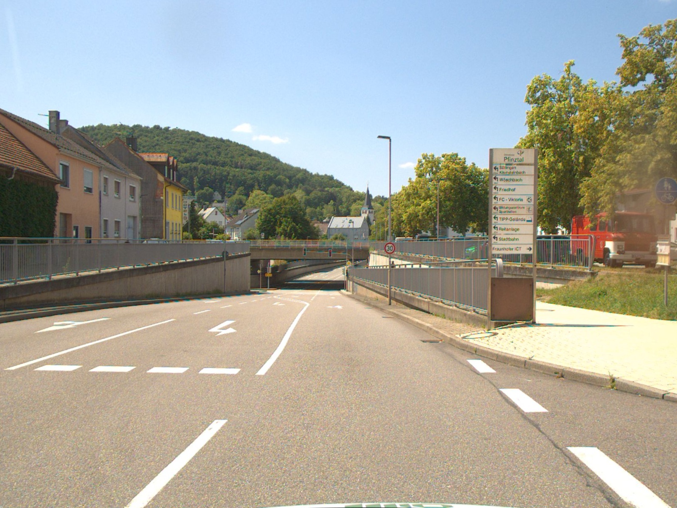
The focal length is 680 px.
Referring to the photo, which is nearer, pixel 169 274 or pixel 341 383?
pixel 341 383

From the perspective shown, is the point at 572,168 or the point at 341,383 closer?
the point at 341,383

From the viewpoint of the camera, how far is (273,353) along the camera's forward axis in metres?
11.9

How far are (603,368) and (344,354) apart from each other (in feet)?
14.7

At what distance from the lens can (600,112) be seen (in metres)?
24.8

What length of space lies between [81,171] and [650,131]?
35.4m

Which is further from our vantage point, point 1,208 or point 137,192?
point 137,192

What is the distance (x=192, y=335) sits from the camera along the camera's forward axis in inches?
596

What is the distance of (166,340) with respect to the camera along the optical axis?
13791 millimetres

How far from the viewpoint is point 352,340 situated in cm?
1458

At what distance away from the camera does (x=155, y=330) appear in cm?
1605

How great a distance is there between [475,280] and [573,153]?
55.2 ft

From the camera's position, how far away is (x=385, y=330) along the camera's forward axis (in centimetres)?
1756

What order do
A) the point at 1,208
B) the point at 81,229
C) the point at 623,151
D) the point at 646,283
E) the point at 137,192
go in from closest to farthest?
the point at 646,283 < the point at 623,151 < the point at 1,208 < the point at 81,229 < the point at 137,192

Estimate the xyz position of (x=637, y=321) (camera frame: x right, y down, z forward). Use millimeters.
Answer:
(6356, 1363, 14330)

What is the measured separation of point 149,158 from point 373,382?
2741 inches

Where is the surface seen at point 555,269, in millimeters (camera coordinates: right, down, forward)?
(8655, 571, 26931)

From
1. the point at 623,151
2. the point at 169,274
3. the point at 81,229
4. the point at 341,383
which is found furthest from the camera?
the point at 81,229

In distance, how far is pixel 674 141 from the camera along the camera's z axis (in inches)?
866

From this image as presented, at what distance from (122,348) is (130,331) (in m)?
3.54

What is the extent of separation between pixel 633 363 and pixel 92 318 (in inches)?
597

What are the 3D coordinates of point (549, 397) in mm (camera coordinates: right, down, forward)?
(2459, 1593, 7898)

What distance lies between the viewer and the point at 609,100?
2587 centimetres
